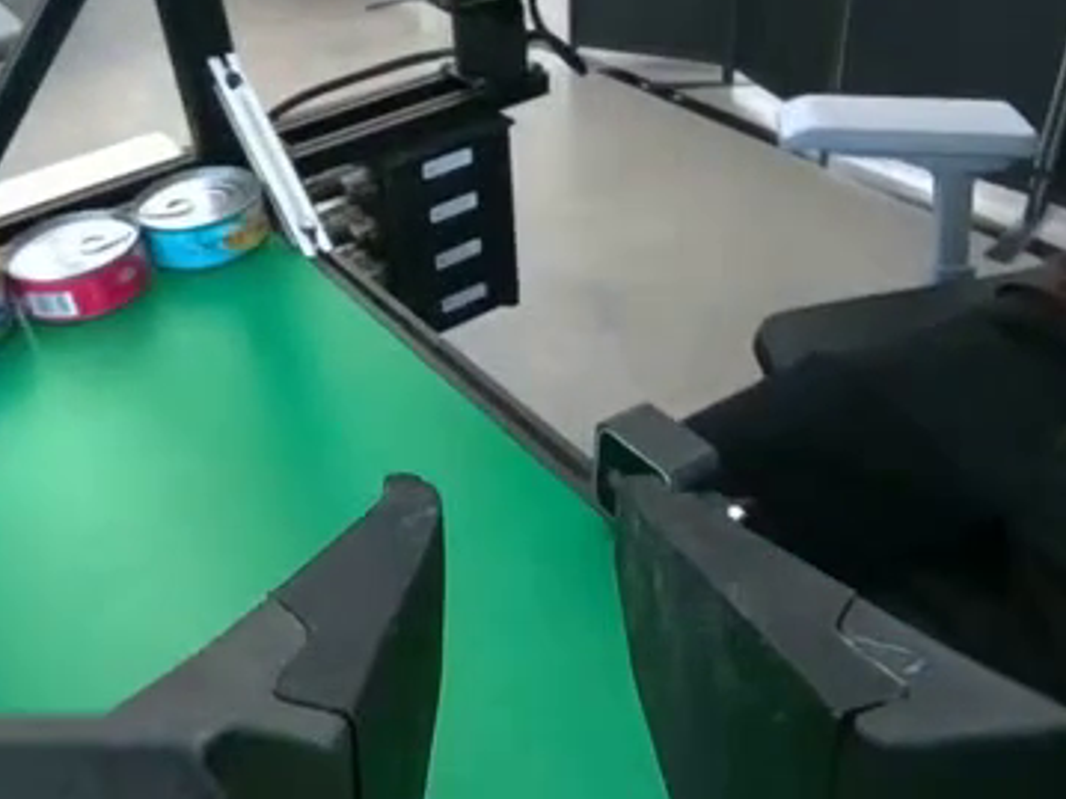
Operator: will need to grip the red-labelled tin located at (75, 259), how wide is it
Give it in millimetres.
Robot: Something like 80 mm.
Operator: I want to know how far the red-labelled tin located at (75, 259) is from the camera. Give it in millimetres.
Robot: Approximately 586 mm.
